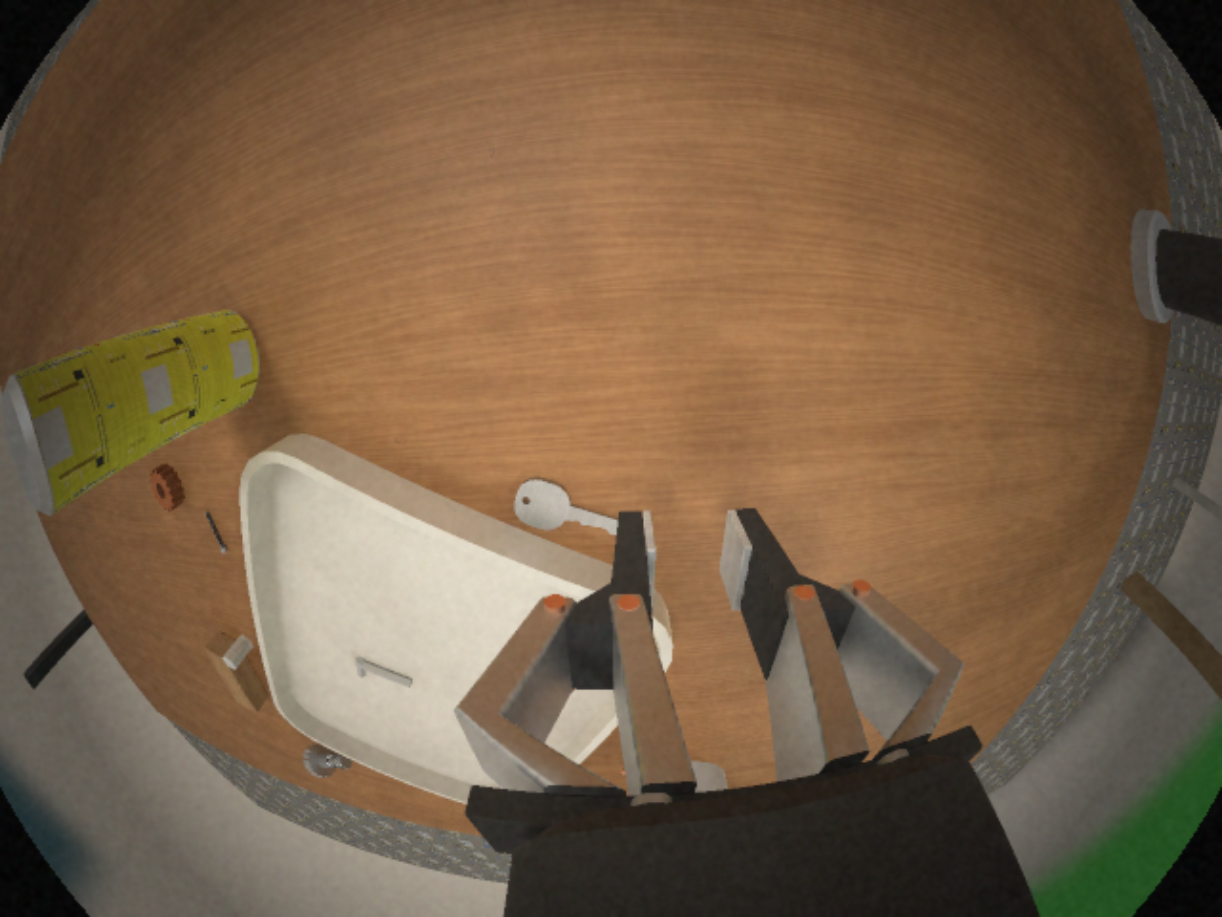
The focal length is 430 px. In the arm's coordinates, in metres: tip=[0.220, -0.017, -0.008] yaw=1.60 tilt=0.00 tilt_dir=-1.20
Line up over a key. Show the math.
Key: at (554, 507)
Spot straight below the gripper: (666, 463)
Gap right in the image: about -0.050 m
Gap up in the image: about -0.020 m
Image right, in the arm's axes = (cos(yaw), sin(yaw)) = (cos(1.60), sin(1.60)) = (-0.029, 1.000)
Image up, in the arm's axes = (-sin(yaw), cos(yaw)) = (-1.000, -0.029)
Move = gap right * image right + gap up * image up = -0.050 * (-0.029, 1.000) + (-0.020) * (-1.000, -0.029) = (0.021, -0.049) m
Target = tip + move = (0.220, -0.017) + (0.021, -0.049) = (0.241, -0.066) m
Distance to move = sqrt(0.021^2 + (-0.049)^2) = 0.053 m
Already lined up (within 0.02 m)? 0.053 >= 0.02, so no
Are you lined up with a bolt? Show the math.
Bolt: at (323, 761)
Spot straight below the gripper: (666, 463)
Gap right in the image: about -0.315 m
Gap up in the image: about -0.317 m
Image right, in the arm's axes = (cos(yaw), sin(yaw)) = (cos(1.60), sin(1.60)) = (-0.029, 1.000)
Image up, in the arm's axes = (-sin(yaw), cos(yaw)) = (-1.000, -0.029)
Move = gap right * image right + gap up * image up = -0.315 * (-0.029, 1.000) + (-0.317) * (-1.000, -0.029) = (0.326, -0.306) m
Target = tip + move = (0.220, -0.017) + (0.326, -0.306) = (0.546, -0.323) m
Distance to move = sqrt(0.326^2 + (-0.306)^2) = 0.447 m
Lined up (within 0.02 m)? 0.447 >= 0.02, so no
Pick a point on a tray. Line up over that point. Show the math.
Tray: at (398, 610)
Spot straight below the gripper: (666, 463)
Gap right in the image: about -0.149 m
Gap up in the image: about -0.092 m
Image right, in the arm's axes = (cos(yaw), sin(yaw)) = (cos(1.60), sin(1.60)) = (-0.029, 1.000)
Image up, in the arm's axes = (-sin(yaw), cos(yaw)) = (-1.000, -0.029)
Move = gap right * image right + gap up * image up = -0.149 * (-0.029, 1.000) + (-0.092) * (-1.000, -0.029) = (0.096, -0.146) m
Target = tip + move = (0.220, -0.017) + (0.096, -0.146) = (0.316, -0.163) m
Distance to move = sqrt(0.096^2 + (-0.146)^2) = 0.175 m
Already lined up (within 0.02 m)? 0.175 >= 0.02, so no
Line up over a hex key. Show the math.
Hex key: at (382, 671)
Spot straight below the gripper: (666, 463)
Gap right in the image: about -0.179 m
Gap up in the image: about -0.150 m
Image right, in the arm's axes = (cos(yaw), sin(yaw)) = (cos(1.60), sin(1.60)) = (-0.029, 1.000)
Image up, in the arm's axes = (-sin(yaw), cos(yaw)) = (-1.000, -0.029)
Move = gap right * image right + gap up * image up = -0.179 * (-0.029, 1.000) + (-0.150) * (-1.000, -0.029) = (0.155, -0.175) m
Target = tip + move = (0.220, -0.017) + (0.155, -0.175) = (0.375, -0.192) m
Distance to move = sqrt(0.155^2 + (-0.175)^2) = 0.234 m
Already lined up (within 0.02 m)? 0.234 >= 0.02, so no
